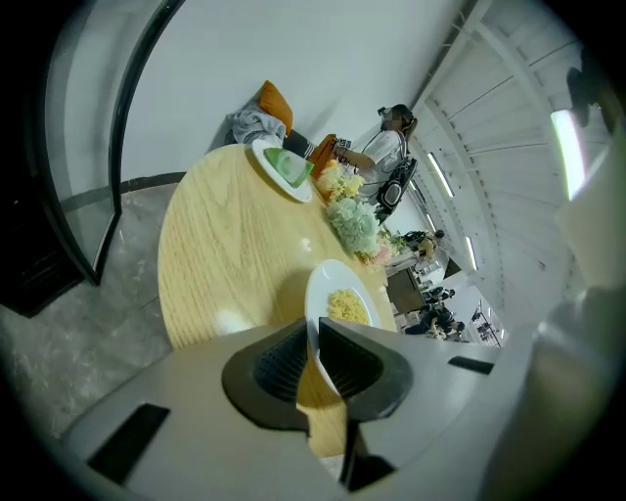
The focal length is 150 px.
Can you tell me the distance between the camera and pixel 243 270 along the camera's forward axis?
0.110 m

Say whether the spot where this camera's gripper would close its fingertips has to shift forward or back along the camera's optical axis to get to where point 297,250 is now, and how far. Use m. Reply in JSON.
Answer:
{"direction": "forward", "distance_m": 0.076}

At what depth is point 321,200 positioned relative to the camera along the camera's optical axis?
38.5 centimetres

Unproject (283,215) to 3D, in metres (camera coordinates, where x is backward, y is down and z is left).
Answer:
(-0.197, -0.043, 0.038)

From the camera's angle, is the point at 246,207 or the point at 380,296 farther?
the point at 380,296

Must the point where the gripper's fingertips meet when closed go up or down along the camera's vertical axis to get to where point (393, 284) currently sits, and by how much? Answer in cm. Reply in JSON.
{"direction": "down", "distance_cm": 66.8}

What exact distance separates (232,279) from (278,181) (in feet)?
0.582

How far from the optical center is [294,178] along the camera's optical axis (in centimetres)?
25.3

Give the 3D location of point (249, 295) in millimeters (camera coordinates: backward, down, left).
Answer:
(-104, 36, 46)

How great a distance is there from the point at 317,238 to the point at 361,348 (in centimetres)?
19.5

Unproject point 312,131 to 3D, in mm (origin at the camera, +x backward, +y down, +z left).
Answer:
(-1352, -1246, -14)

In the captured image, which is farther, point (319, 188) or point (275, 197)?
point (319, 188)

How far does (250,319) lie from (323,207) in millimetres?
316

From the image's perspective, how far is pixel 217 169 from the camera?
0.444 feet

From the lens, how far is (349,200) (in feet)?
1.074

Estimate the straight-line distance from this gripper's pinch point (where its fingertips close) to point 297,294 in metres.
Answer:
0.043

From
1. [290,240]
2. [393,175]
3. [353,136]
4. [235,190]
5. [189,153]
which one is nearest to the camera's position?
[235,190]

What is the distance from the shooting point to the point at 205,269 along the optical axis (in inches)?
3.40

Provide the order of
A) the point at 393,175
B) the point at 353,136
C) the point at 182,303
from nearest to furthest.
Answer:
the point at 182,303
the point at 393,175
the point at 353,136

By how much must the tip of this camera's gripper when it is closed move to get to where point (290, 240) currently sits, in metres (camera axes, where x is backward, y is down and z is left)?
(-0.073, -0.063, 0.034)

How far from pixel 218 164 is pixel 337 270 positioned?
18.2 cm

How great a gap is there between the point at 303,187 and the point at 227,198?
0.194 metres

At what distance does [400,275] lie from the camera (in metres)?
2.635

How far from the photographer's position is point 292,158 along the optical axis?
0.235m

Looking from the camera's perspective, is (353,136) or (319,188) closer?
(319,188)

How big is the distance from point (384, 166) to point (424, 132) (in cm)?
342.1

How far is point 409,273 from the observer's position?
2.512m
